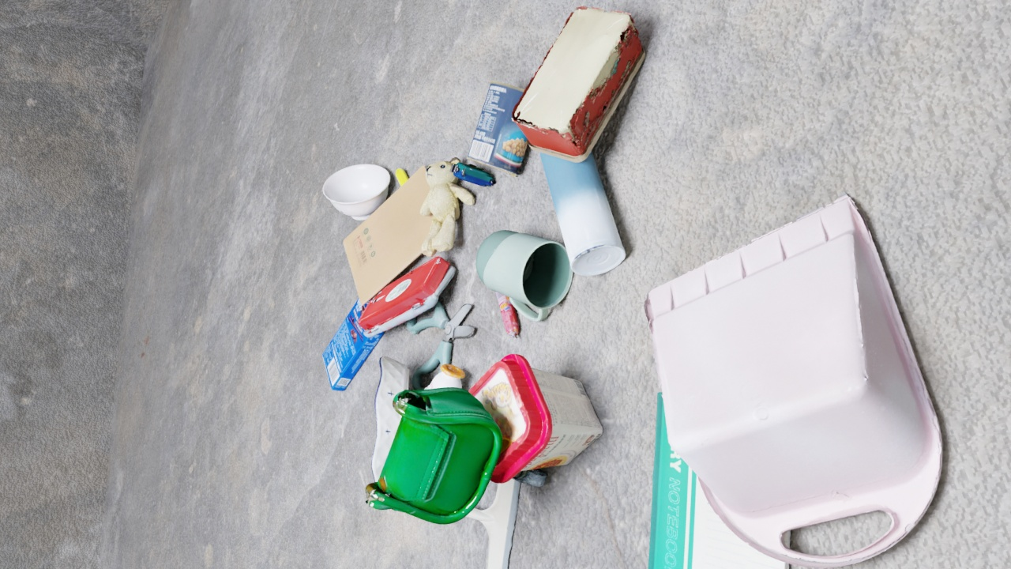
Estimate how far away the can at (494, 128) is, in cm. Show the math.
Edges: (518, 88), (493, 166)
Physical size ≈ 11.1 cm
Size in pixels = √((518 - 493)² + (166 - 88)²) = 82 px
Focal length ≈ 720 px
Depth = focal length × physical size / size in pixels = 720 × 11.1 / 82 = 97.5 cm
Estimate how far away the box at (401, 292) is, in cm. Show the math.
Edges: (359, 326), (455, 267)
Physical size ≈ 17.4 cm
Size in pixels = √((455 - 359)² + (326 - 267)²) = 113 px
Depth = focal length × physical size / size in pixels = 720 × 17.4 / 113 = 110.9 cm
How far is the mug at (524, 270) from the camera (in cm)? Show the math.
Edges: (477, 273), (573, 273)
Physical size ≈ 12.1 cm
Size in pixels = 573 - 477 = 96 px
Depth = focal length × physical size / size in pixels = 720 × 12.1 / 96 = 90.8 cm
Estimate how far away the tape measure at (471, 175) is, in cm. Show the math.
Edges: (452, 168), (495, 180)
Physical size ≈ 6.5 cm
Size in pixels = √((495 - 452)² + (180 - 168)²) = 45 px
Depth = focal length × physical size / size in pixels = 720 × 6.5 / 45 = 104.0 cm
